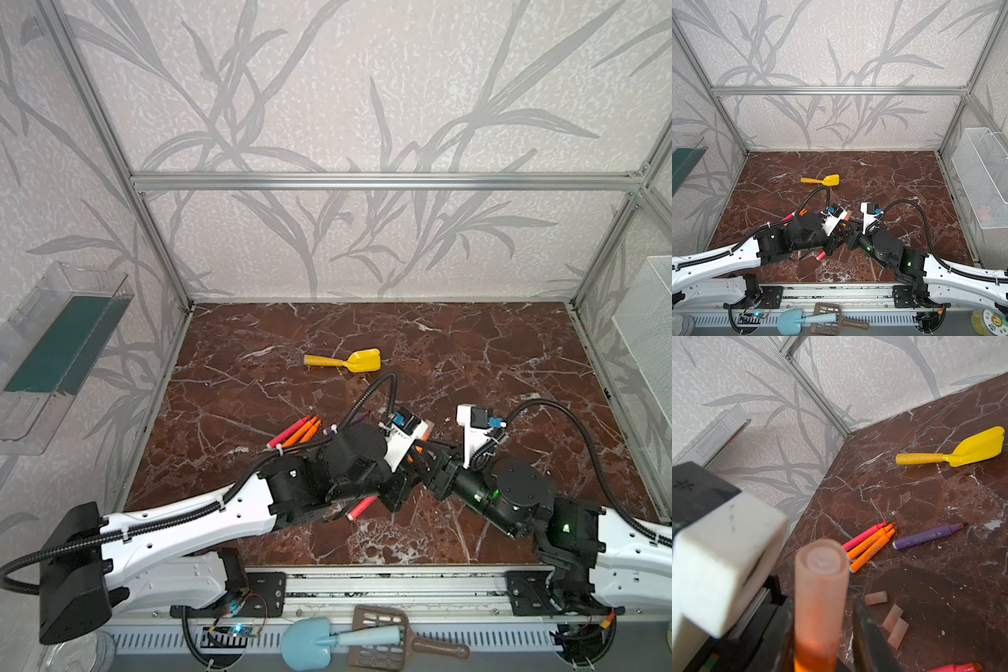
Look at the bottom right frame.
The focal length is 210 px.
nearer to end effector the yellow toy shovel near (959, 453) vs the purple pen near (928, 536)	The purple pen
